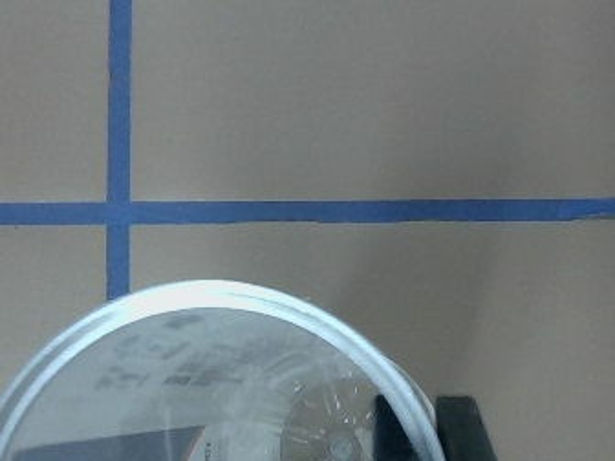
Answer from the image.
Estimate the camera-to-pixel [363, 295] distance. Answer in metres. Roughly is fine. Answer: 0.37
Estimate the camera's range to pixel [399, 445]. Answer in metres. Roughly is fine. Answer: 0.14
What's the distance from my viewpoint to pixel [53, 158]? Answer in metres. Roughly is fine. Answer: 0.38
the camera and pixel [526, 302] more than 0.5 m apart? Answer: No.
